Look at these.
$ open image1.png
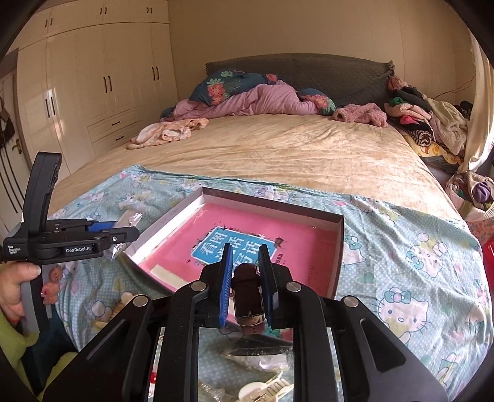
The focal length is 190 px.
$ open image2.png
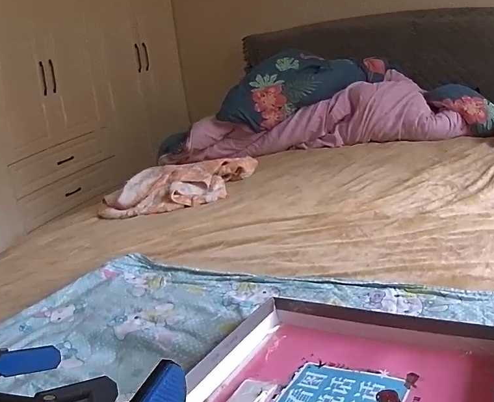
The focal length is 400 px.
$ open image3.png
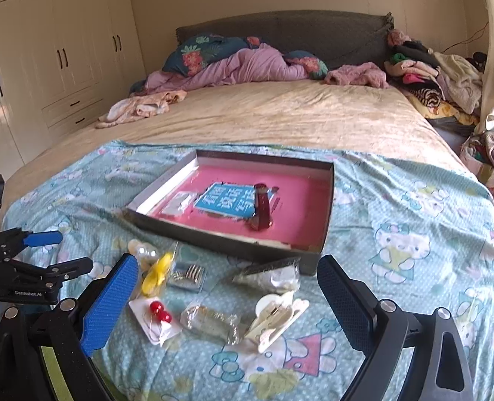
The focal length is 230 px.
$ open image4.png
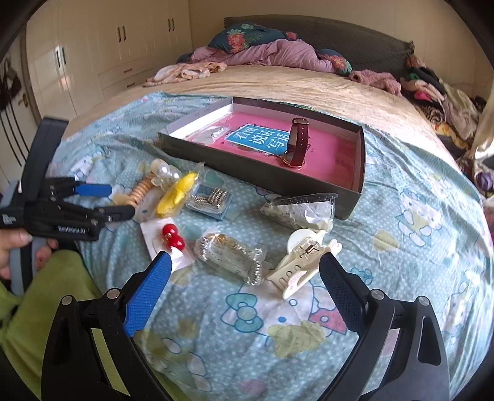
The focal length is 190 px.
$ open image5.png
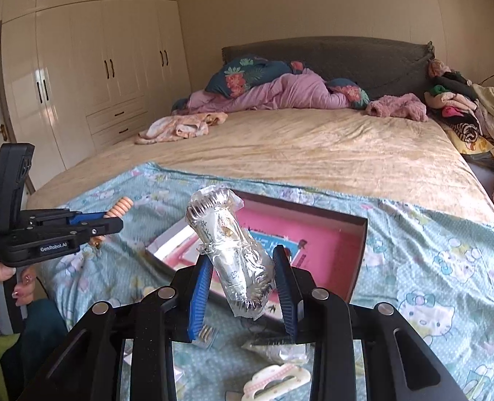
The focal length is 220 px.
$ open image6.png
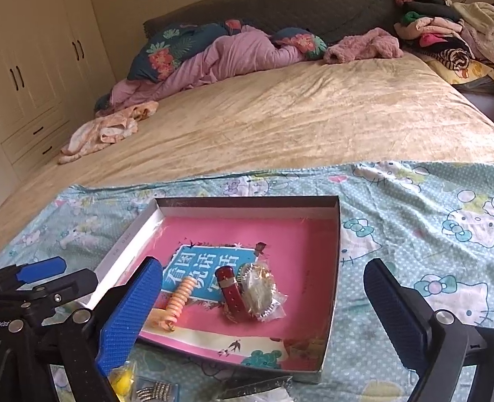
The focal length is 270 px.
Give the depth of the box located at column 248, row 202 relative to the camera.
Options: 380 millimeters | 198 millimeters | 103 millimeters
380 millimeters
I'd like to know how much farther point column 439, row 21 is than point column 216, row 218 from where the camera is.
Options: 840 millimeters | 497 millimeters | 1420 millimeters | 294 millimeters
497 millimeters
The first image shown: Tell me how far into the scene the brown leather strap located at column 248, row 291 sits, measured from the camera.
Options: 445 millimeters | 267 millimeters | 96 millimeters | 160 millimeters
96 millimeters
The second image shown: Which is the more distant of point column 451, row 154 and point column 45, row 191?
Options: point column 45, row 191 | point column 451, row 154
point column 45, row 191
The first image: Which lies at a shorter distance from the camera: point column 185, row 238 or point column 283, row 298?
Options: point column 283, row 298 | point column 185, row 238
point column 283, row 298
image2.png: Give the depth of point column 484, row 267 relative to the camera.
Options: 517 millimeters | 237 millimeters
517 millimeters
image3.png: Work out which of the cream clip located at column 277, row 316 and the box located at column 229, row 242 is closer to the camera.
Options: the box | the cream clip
the cream clip
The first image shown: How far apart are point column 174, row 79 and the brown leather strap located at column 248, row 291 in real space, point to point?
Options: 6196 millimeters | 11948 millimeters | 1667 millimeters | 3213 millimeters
3213 millimeters
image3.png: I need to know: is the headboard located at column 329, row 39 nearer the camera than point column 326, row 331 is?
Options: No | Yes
No
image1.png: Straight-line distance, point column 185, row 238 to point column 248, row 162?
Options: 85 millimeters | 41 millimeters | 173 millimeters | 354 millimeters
354 millimeters
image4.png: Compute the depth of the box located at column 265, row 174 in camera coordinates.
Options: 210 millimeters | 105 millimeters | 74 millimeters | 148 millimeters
210 millimeters
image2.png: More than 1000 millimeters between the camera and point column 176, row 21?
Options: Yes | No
Yes
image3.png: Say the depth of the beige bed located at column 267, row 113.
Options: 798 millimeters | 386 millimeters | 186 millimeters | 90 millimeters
798 millimeters
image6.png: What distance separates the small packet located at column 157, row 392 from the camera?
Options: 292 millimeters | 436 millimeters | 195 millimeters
195 millimeters
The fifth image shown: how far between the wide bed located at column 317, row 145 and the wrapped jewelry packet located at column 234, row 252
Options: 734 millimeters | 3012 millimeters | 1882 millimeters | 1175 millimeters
734 millimeters
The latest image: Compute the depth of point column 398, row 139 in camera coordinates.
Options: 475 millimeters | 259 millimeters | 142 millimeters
475 millimeters
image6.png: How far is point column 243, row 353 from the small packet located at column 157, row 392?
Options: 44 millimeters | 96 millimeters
96 millimeters
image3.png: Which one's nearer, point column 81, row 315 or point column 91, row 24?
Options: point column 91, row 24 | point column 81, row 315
point column 81, row 315
